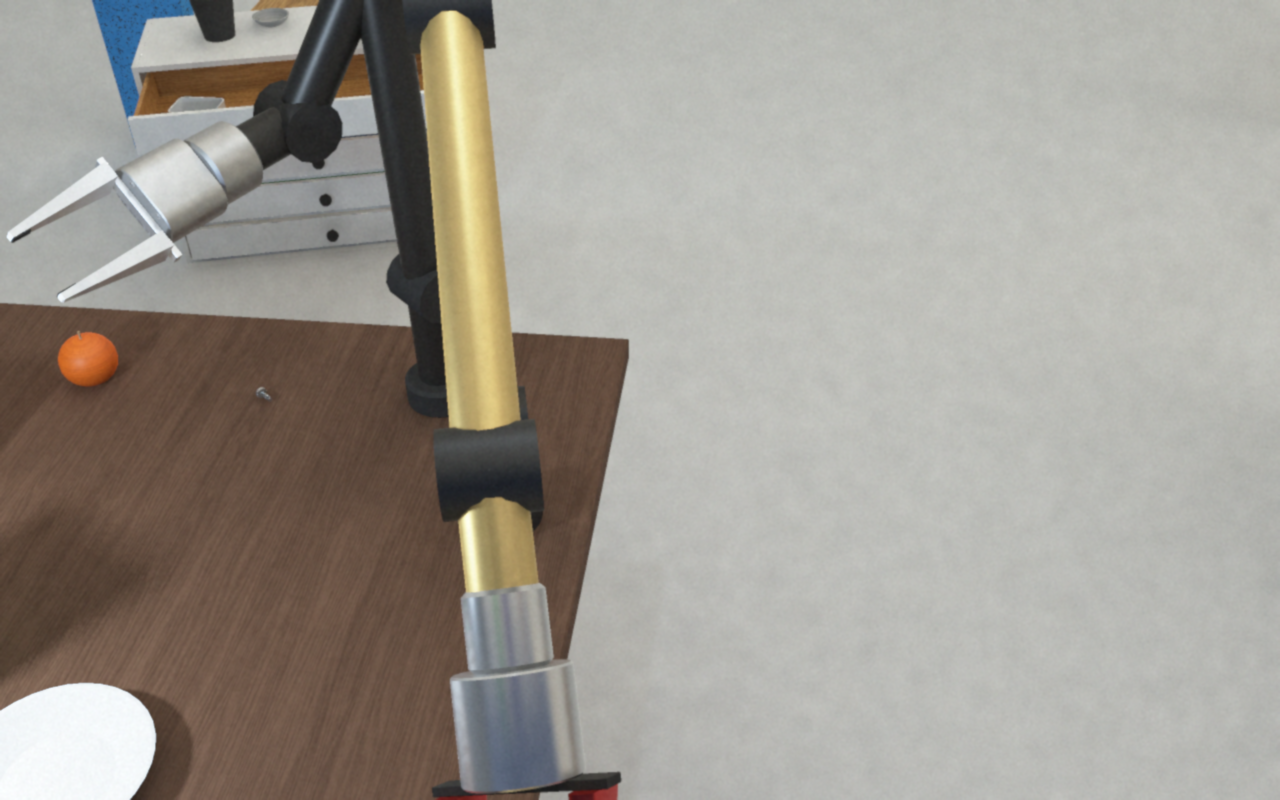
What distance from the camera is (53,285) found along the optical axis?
275.1 cm

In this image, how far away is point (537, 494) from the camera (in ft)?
2.380

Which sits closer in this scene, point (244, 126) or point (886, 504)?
point (244, 126)

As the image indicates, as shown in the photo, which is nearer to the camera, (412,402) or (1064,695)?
(412,402)

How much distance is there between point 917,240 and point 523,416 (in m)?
1.893

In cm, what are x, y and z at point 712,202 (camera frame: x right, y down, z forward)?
(17.4, -47.4, 299.4)

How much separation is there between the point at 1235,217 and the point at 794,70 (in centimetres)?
126.4

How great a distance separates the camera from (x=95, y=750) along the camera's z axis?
3.410ft

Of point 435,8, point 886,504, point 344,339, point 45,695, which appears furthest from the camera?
point 886,504

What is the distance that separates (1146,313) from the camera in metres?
2.612

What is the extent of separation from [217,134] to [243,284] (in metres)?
1.713

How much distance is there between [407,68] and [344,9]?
76 mm

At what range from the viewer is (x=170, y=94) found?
2.618 m

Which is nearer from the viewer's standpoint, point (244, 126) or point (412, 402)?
point (244, 126)

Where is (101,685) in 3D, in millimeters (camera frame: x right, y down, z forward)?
(-461, 245, 1068)

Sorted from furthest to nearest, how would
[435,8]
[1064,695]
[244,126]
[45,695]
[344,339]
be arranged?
[1064,695]
[344,339]
[244,126]
[45,695]
[435,8]

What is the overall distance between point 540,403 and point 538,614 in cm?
68.7

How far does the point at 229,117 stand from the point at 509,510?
6.317 feet

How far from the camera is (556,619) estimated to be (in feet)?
3.769

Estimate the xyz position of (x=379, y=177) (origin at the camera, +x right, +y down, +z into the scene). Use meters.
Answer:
(-0.575, -0.491, 2.754)

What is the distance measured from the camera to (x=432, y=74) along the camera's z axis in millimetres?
831

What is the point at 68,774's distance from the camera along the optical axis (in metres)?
1.022

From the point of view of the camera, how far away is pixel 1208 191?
300.2cm
